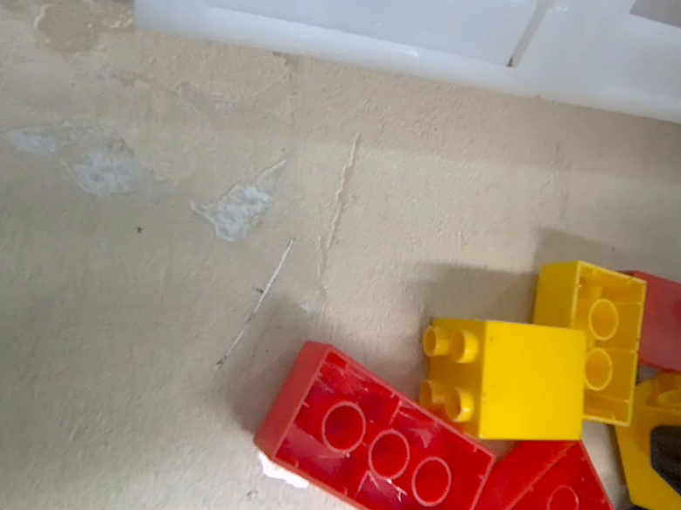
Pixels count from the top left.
**Would 'it's to the left of the red lego at pixel (344,430)' be a correct hint for locating the yellow brick at pixel (507,373) in this photo?**
no

**Compared with the red lego at pixel (344,430), which side edge of the frame is the yellow brick at pixel (507,373) farther from, left or right?**
left

